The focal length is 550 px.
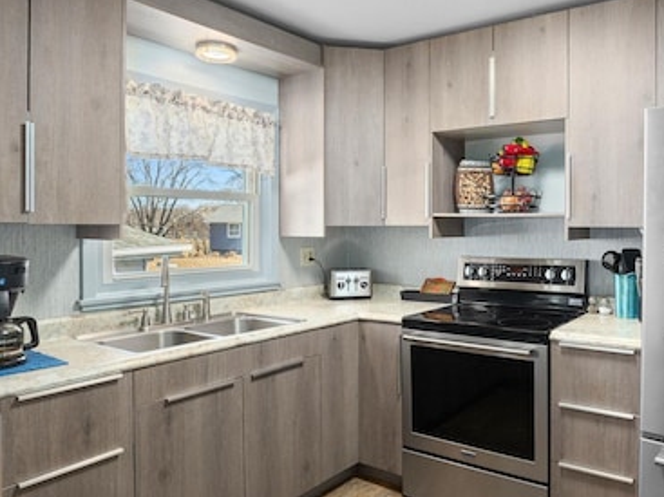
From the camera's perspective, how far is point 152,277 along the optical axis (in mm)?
2773

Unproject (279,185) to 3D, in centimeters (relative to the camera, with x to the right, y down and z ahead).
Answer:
(-29, -37, 332)

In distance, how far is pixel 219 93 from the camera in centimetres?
301

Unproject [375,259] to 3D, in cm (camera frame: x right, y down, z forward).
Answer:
(30, 7, 361)

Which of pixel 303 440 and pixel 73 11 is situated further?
pixel 303 440

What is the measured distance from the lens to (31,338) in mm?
2103

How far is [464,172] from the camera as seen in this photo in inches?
116

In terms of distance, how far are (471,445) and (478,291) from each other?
0.88m

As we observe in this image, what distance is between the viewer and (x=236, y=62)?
3025mm

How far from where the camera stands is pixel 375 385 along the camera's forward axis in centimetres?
281

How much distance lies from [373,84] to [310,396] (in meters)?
1.73

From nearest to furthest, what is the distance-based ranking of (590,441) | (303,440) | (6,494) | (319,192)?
(6,494) → (590,441) → (303,440) → (319,192)

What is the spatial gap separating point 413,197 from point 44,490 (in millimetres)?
2044

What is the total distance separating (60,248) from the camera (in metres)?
2.44

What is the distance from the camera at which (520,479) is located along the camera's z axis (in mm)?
2285

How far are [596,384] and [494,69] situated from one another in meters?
1.57

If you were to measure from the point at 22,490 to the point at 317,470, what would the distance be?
1.27 metres

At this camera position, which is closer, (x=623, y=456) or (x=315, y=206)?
(x=623, y=456)

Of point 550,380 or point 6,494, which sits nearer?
point 6,494

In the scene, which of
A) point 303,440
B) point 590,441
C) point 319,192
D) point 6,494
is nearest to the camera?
point 6,494

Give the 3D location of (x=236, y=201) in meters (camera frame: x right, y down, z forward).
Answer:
(-0.50, -0.26, 3.15)

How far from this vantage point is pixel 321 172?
123 inches

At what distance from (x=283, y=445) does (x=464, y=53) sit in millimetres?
2096
